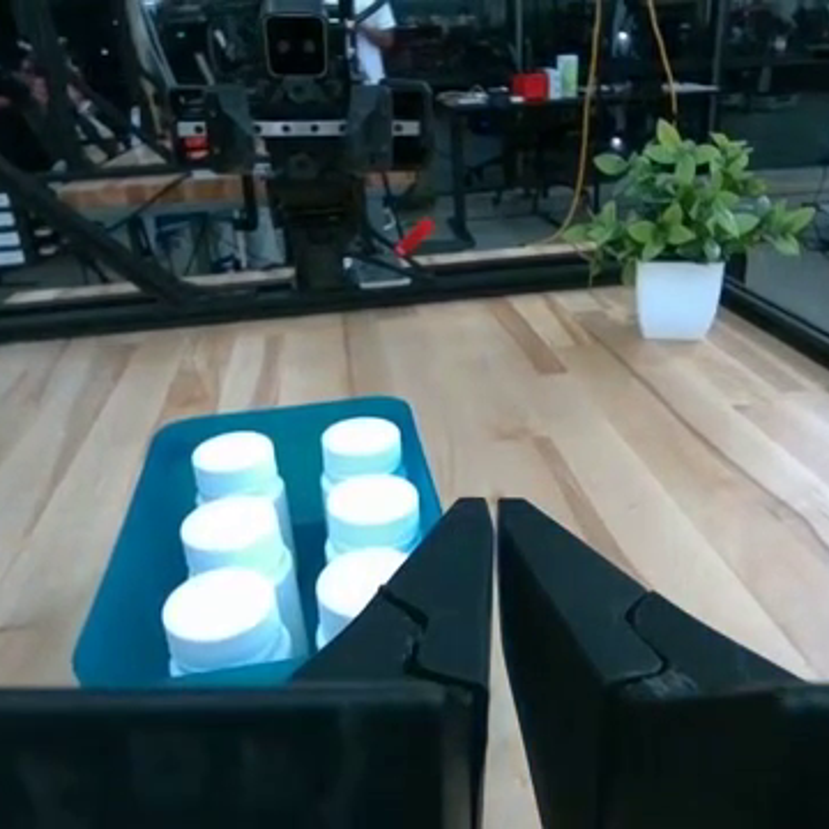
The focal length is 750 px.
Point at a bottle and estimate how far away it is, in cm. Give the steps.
Location: (222, 620)
Edge pixels: (166, 628), (277, 610)
Apparent size = √((277 - 166)² + (628 - 610)²) = 112 px
Physical size ≈ 3.2 cm
Distance from the camera = focal length × physical size / apparent size = 750 × 3.2 / 112 = 21.4 cm
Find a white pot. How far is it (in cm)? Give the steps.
Location: (678, 286)
Edge pixels: (637, 299), (720, 302)
Apparent size = √((720 - 637)² + (302 - 299)²) = 83 px
Physical size ≈ 6.3 cm
Distance from the camera = focal length × physical size / apparent size = 750 × 6.3 / 83 = 56.9 cm
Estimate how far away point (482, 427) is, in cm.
49.4
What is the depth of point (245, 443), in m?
0.334
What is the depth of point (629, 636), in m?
0.065
